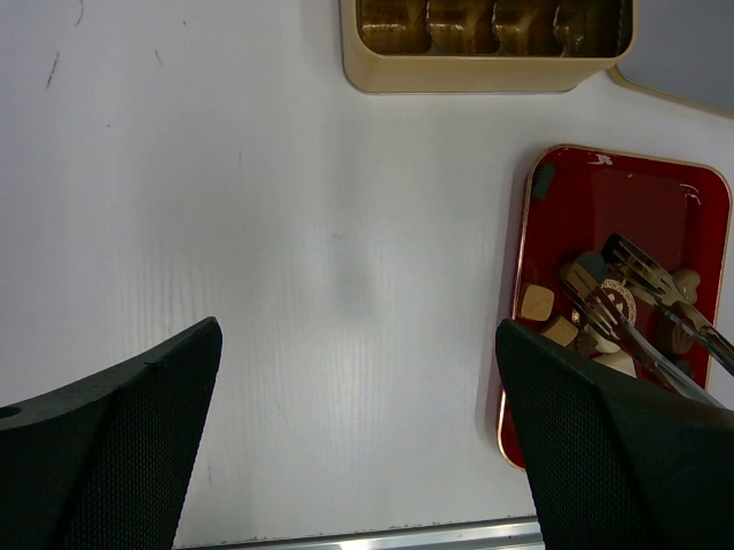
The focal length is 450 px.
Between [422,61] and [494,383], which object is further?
[494,383]

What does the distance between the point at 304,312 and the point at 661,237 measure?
0.926 feet

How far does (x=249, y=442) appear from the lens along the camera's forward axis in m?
0.31

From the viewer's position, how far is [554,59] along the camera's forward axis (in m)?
0.27

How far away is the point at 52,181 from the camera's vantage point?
0.939 feet

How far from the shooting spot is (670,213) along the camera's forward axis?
1.149 ft

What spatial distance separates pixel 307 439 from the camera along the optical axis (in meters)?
0.32

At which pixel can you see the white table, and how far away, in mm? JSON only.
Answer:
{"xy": [287, 229], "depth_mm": 310}

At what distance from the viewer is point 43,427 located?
69 mm

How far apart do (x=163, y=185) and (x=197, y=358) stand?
0.21 meters

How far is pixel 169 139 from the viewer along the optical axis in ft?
0.97

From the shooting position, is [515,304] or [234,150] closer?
[234,150]

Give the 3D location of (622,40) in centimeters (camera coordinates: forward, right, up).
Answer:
(28.5, 16.3, 15.2)

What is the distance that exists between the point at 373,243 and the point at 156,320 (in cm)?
15.6

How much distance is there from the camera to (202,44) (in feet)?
0.97

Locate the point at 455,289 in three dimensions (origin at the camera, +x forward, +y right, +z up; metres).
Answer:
(0.330, 0.064, -0.009)

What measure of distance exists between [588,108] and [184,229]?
30.8cm

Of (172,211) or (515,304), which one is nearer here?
(172,211)
